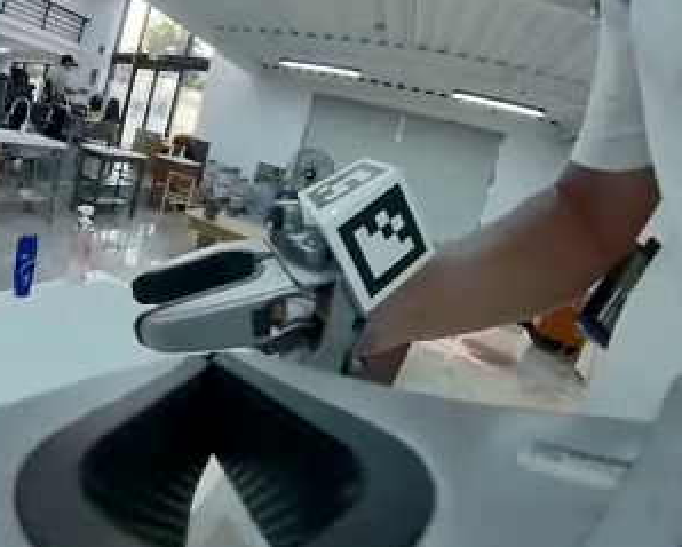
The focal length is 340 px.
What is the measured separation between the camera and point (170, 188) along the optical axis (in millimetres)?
3902

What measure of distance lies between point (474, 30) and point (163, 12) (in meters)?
3.59

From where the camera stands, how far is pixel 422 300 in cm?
28.0

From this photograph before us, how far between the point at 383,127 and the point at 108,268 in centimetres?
381.9

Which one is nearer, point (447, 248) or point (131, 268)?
point (447, 248)

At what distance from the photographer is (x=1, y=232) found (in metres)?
1.84

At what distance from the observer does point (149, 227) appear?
346.3 centimetres

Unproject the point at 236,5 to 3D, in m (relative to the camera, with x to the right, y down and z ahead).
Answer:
(-1.018, -3.206, 3.274)

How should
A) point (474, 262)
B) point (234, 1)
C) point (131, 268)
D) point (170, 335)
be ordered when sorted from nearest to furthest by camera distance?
1. point (170, 335)
2. point (474, 262)
3. point (131, 268)
4. point (234, 1)

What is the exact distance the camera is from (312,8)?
10.583ft

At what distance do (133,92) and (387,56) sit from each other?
3572 millimetres

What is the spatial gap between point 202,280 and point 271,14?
451.7cm

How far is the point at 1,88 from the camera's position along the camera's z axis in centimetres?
175.1

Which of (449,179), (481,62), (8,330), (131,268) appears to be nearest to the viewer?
(8,330)

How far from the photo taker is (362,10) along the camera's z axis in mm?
3154

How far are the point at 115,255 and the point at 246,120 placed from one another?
2898 mm

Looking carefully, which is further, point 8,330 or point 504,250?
point 8,330

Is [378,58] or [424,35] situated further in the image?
[378,58]

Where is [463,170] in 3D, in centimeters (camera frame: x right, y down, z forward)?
(162.7, -124.7, 458.1)

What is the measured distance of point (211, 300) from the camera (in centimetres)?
20.2

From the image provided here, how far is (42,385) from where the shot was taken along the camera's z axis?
542mm

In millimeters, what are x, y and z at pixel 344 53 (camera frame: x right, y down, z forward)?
(225, -2814, 4114)

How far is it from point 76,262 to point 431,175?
4447 millimetres
